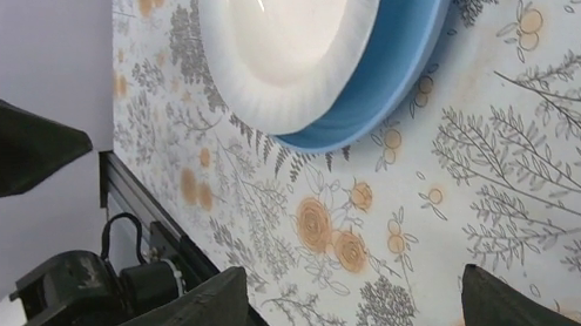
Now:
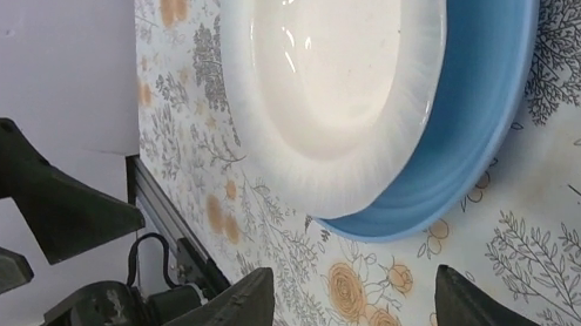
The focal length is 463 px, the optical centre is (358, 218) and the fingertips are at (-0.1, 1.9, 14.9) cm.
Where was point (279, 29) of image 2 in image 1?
out of view
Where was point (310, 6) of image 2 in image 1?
out of view
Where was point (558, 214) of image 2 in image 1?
[487, 98]
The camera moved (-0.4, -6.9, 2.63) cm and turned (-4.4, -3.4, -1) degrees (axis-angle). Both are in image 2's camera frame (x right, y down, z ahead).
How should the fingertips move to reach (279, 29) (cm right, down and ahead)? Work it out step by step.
Same point in image 1: out of view, so can't triangulate
Depth by eye ~ 27.6 cm
Right of the camera = (x - centre x) * depth / focal length = (279 - 358) * 27.6 / 463 = -4.7 cm
Down from the camera = (y - centre y) * depth / focal length = (29 - 218) * 27.6 / 463 = -11.3 cm
From the fingertips = (right, down, depth) - fingertips = (-4.7, -11.3, 27.6) - (-0.1, 1.9, 14.9) = (-4.6, -13.2, 12.7) cm
Between the fingers? no
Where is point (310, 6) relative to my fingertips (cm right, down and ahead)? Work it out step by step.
Same point in image 1: out of view, so can't triangulate
Depth by eye ~ 26.1 cm
Right of the camera = (x - centre x) * depth / focal length = (310 - 358) * 26.1 / 463 = -2.7 cm
Down from the camera = (y - centre y) * depth / focal length = (6 - 218) * 26.1 / 463 = -12.0 cm
From the fingertips = (right, down, depth) - fingertips = (-2.7, -12.0, 26.1) - (-0.1, 1.9, 14.9) = (-2.6, -13.9, 11.2) cm
Between the fingers? no
